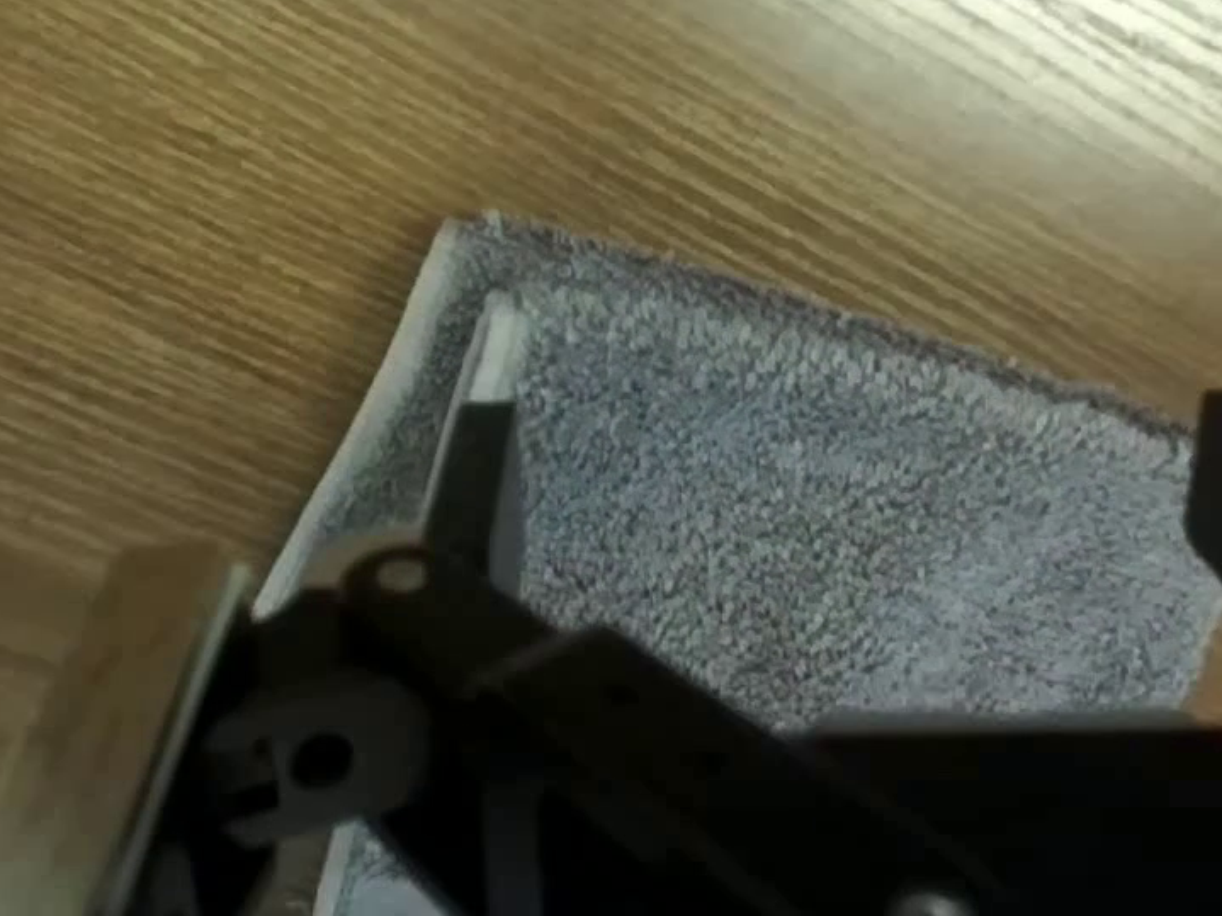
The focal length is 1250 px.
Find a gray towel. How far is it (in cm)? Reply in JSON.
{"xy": [860, 514], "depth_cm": 28.3}
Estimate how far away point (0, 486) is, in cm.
26.9
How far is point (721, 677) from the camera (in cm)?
29.3
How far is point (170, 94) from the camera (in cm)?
25.9
